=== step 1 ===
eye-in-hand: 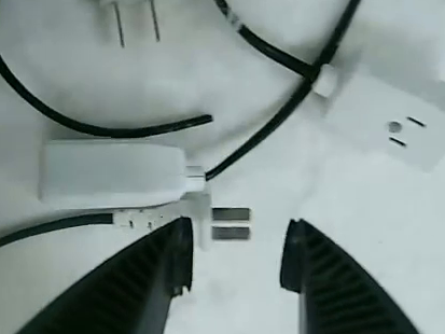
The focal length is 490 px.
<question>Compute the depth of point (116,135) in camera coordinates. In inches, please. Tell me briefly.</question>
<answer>About 7.2 in.</answer>
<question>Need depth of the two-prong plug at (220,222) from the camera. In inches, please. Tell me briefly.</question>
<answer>Close to 7.3 in.</answer>
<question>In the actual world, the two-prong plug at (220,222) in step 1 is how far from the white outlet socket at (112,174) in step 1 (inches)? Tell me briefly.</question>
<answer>Roughly 1.8 in.</answer>
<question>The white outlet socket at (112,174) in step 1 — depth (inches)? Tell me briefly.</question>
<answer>Looks like 6.7 in.</answer>
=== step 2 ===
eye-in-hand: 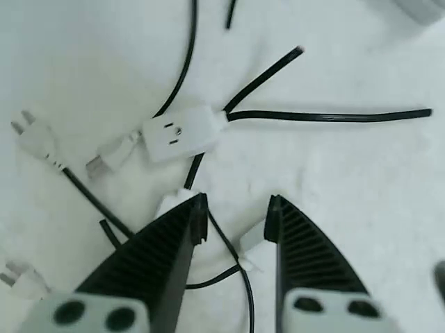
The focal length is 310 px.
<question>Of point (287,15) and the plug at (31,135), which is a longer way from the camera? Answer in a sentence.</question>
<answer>That would be the plug at (31,135).</answer>
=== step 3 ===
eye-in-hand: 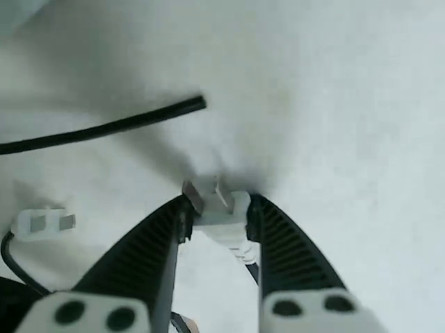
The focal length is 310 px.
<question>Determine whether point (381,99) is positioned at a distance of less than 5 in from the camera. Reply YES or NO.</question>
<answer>YES.</answer>
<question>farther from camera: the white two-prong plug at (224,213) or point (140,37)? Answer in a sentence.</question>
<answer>I'd go with the white two-prong plug at (224,213).</answer>
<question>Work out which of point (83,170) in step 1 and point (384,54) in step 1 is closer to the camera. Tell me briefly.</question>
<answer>point (83,170) in step 1</answer>
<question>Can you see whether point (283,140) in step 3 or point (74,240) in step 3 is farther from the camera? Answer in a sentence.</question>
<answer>Point (74,240) in step 3, it's more distant.</answer>
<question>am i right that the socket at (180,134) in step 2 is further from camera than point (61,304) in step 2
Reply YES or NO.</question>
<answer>YES.</answer>
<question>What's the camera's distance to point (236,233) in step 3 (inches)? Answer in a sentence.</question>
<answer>The depth is 5.0 in.</answer>
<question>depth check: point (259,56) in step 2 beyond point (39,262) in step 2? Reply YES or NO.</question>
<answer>NO.</answer>
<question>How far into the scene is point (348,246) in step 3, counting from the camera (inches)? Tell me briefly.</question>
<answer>Estimated at 5.3 in.</answer>
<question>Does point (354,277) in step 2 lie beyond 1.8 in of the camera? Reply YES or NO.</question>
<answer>YES.</answer>
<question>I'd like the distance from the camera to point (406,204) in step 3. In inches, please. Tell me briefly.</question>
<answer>4.5 in, roughly.</answer>
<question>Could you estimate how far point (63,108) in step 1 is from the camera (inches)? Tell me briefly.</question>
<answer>Maybe 7.1 in.</answer>
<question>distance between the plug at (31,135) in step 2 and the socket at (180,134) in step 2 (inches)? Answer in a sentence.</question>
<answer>I'd say 4.7 in.</answer>
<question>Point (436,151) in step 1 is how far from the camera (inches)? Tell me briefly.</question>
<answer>Roughly 7.7 in from the viewpoint.</answer>
